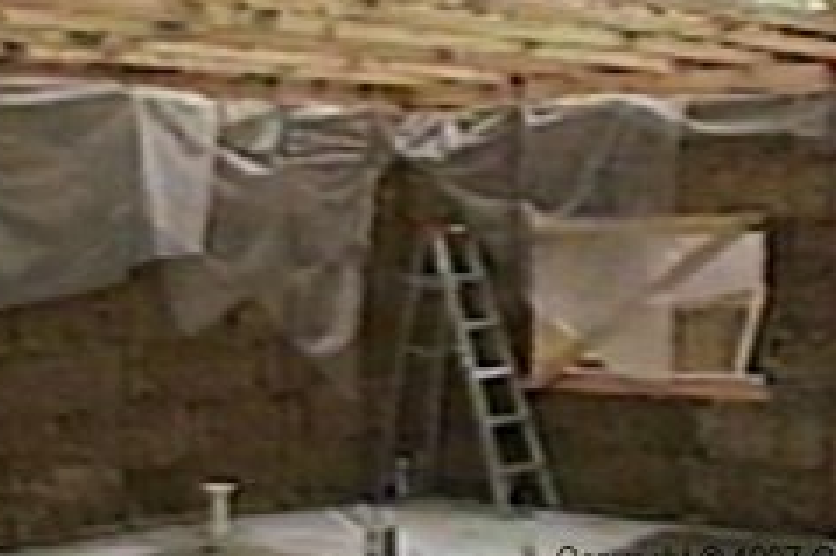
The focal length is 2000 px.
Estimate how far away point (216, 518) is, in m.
8.219
